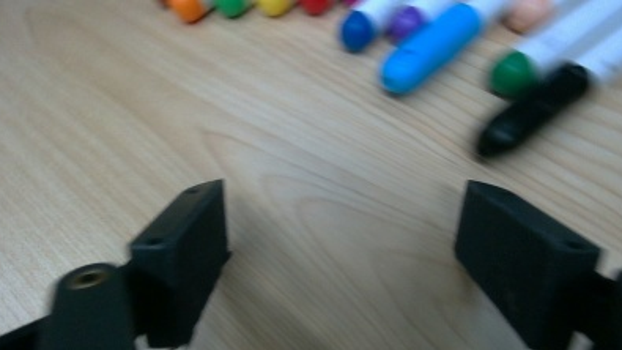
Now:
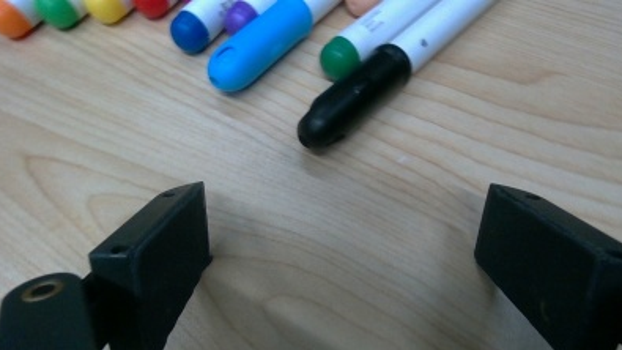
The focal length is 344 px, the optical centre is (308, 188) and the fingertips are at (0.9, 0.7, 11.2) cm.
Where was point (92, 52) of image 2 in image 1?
[257, 41]
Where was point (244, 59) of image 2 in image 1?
[416, 63]
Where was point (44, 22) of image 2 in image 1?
[215, 9]
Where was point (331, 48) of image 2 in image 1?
[508, 62]
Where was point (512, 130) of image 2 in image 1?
out of view
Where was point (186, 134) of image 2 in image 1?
[351, 128]
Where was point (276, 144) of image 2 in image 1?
[440, 149]
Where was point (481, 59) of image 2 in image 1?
out of view
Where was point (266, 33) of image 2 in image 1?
[437, 41]
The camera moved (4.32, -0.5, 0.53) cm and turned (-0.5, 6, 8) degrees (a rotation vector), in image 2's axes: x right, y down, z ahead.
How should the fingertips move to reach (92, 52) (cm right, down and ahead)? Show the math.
In image 1: (257, 41)
Lens distortion: small
Without the rotation = (257, 41) rotated by (0.5, -6, -8) degrees = (198, 45)
Parallax in x = 198 - 92 = 106 px
Pixels from centre = 198 - 308 = -110 px
Depth = (focal length * move right - pixels from centre * move ahead) / parallax = (344 * 4.32 - (-110) * 0.53) / 106 = (1486.08 - (-58.3)) / 106 = 1544.38 / 106 = 14.6 cm
Right of the camera = (x - centre x) * depth / focal length = (92 - 308) * 14.6 / 344 = -9.2 cm
Down from the camera = (y - centre y) * depth / focal length = (52 - 188) * 14.6 / 344 = -5.8 cm
Offset = (right, down, depth) - fingertips = (-9.2, -5.8, 14.6) - (0.9, 0.7, 11.2) = (-10.1, -6.5, 3.4) cm
Is that point where the fingertips would close? no
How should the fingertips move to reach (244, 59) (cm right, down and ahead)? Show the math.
In image 1: (416, 63)
Lens distortion: small
Without the rotation = (416, 63) rotated by (0.5, -6, -8) degrees = (360, 52)
Parallax in x = 360 - 244 = 116 px
Pixels from centre = 360 - 308 = 52 px
Depth = (focal length * move right - pixels from centre * move ahead) / parallax = (344 * 4.32 - 52 * 0.53) / 116 = (1486.08 - 27.56) / 116 = 1458.52 / 116 = 12.6 cm
Right of the camera = (x - centre x) * depth / focal length = (244 - 308) * 12.6 / 344 = -2.3 cm
Down from the camera = (y - centre y) * depth / focal length = (59 - 188) * 12.6 / 344 = -4.7 cm
Offset = (right, down, depth) - fingertips = (-2.3, -4.7, 12.6) - (0.9, 0.7, 11.2) = (-3.2, -5.4, 1.4) cm
Is that point where the fingertips would close? no
